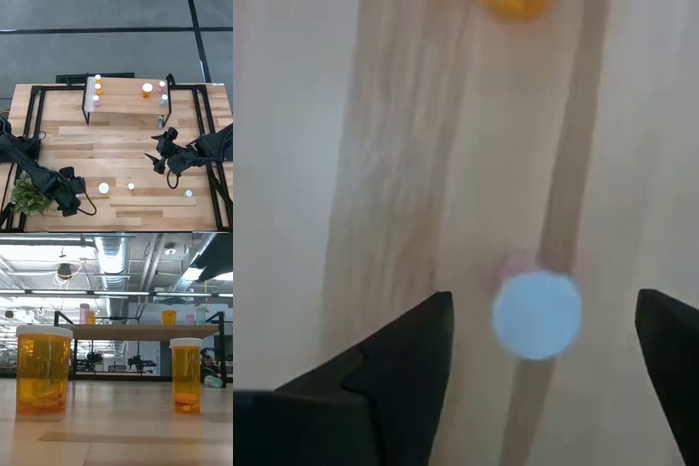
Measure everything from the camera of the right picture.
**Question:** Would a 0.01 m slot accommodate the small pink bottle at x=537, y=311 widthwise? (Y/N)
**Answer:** N

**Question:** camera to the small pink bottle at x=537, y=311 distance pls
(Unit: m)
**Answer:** 0.127

